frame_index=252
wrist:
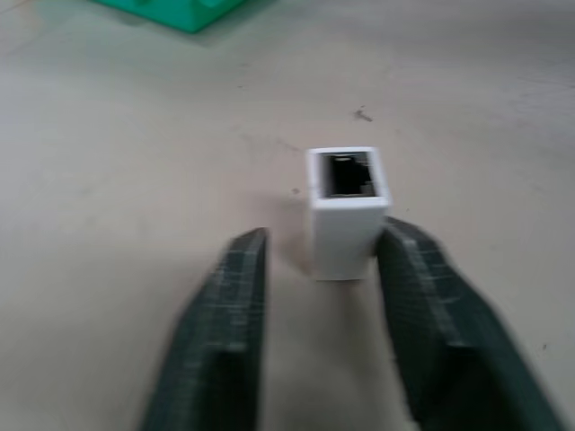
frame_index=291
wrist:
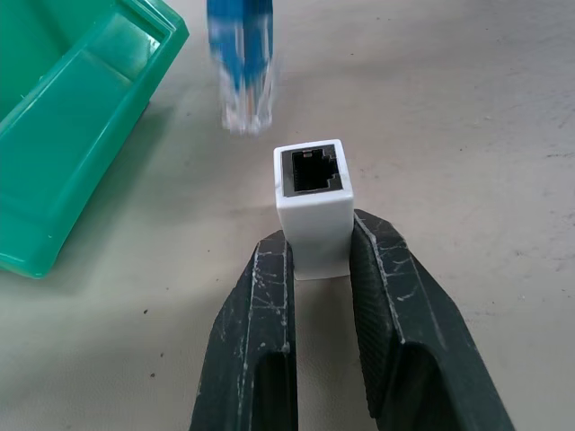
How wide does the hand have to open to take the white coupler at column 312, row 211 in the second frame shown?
That'd be about 0.7 inches.

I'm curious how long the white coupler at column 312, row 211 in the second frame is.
Best guess, 1.5 inches.

